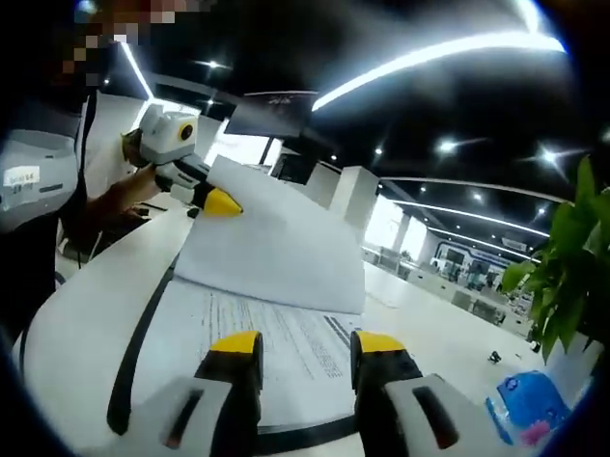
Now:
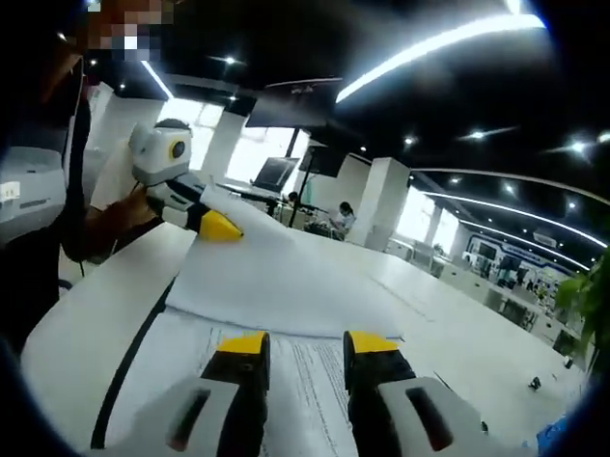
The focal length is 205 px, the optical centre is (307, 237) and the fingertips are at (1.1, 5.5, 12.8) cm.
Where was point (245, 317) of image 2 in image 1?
[246, 287]
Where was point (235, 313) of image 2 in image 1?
[237, 283]
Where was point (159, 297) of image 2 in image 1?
[163, 274]
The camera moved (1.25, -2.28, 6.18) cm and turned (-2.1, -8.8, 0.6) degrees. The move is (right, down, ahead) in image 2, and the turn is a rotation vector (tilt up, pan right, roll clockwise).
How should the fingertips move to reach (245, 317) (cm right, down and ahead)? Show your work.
Same point in image 1: (246, 287)
Lens distortion: too large to triangulate
Depth: about 19.0 cm
Right of the camera: about -6.2 cm
Down from the camera: about 8.1 cm
From the fingertips = (right, down, depth) - fingertips = (-6.2, 8.1, 19.0) - (1.1, 5.5, 12.8) = (-7.3, 2.6, 6.2) cm
Between the fingers? no
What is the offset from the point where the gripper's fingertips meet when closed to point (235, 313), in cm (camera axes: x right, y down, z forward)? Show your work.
Same point in image 1: (237, 283)
Lens distortion: too large to triangulate
Depth: about 18.8 cm
Right of the camera: about -7.3 cm
Down from the camera: about 7.7 cm
From the fingertips = (right, down, depth) - fingertips = (-7.3, 7.7, 18.8) - (1.1, 5.5, 12.8) = (-8.4, 2.2, 6.0) cm
Between the fingers? no
